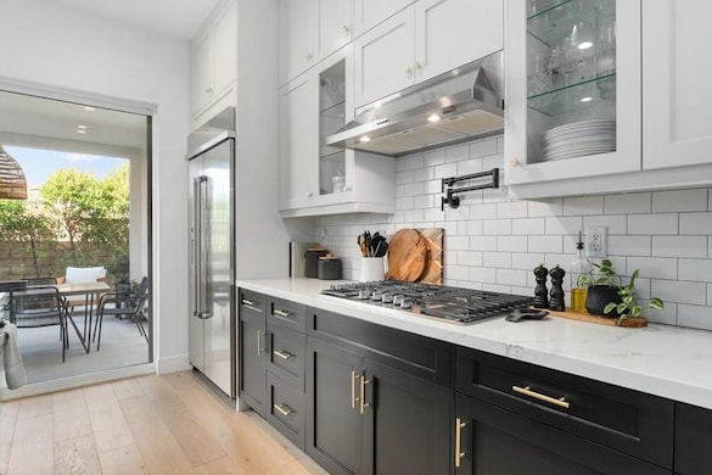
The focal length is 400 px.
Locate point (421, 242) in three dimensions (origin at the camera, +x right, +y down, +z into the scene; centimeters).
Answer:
(39, 3, 235)

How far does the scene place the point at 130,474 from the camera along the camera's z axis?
82.0 inches

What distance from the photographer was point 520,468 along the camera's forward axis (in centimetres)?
117

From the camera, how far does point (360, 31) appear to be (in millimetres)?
2276

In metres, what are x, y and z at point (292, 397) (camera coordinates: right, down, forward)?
(-0.35, 0.89, 2.24)

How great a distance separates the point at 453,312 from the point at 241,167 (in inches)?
79.8

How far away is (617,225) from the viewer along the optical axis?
1539 millimetres

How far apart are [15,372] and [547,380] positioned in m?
2.27

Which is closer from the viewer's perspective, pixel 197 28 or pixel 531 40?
pixel 531 40

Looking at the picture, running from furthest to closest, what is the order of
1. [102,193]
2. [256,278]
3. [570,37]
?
[102,193] > [256,278] > [570,37]

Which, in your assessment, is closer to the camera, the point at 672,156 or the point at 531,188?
the point at 672,156

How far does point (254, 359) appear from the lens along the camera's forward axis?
2.63 m

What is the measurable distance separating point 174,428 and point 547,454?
231cm

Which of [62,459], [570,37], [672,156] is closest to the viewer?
[672,156]

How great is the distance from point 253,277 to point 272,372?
0.77 metres

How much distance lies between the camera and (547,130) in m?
1.49

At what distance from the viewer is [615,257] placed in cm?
155

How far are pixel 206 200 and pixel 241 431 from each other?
1.75 metres

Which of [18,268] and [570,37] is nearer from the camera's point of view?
[570,37]

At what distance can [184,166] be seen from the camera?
3741 millimetres

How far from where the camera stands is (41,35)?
10.4 feet

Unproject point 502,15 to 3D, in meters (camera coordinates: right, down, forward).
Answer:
(0.58, -0.88, 1.58)

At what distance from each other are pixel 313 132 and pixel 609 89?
5.93ft
